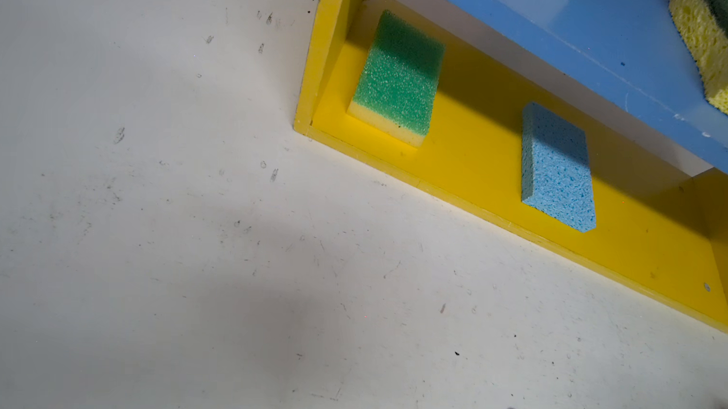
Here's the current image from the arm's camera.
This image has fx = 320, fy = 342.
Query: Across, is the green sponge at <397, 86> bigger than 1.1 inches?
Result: Yes.
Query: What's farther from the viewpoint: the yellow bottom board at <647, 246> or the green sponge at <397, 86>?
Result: yellow bottom board
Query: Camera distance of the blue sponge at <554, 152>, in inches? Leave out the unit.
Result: 12.9
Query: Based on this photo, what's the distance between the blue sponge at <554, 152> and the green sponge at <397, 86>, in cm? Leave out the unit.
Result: 17.7
